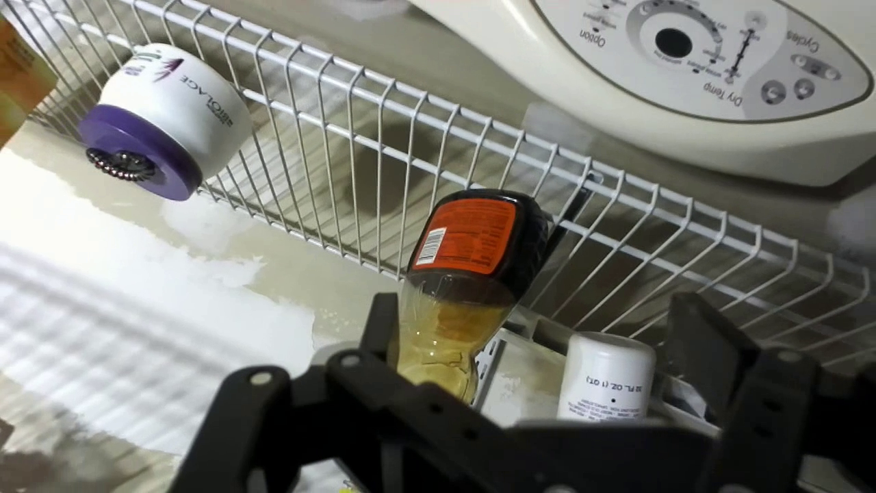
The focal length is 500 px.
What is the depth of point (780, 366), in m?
0.112
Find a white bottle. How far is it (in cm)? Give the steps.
Position in the image: (610, 360)
Opposite edges: (564, 373), (650, 387)
Apparent size = √((650 - 564)² + (387 - 373)²) = 87 px
True size ≈ 7.5 cm
Distance = focal length × true size / apparent size = 500 × 7.5 / 87 = 43.1 cm
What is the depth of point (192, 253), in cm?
62.4
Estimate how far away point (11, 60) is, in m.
0.460
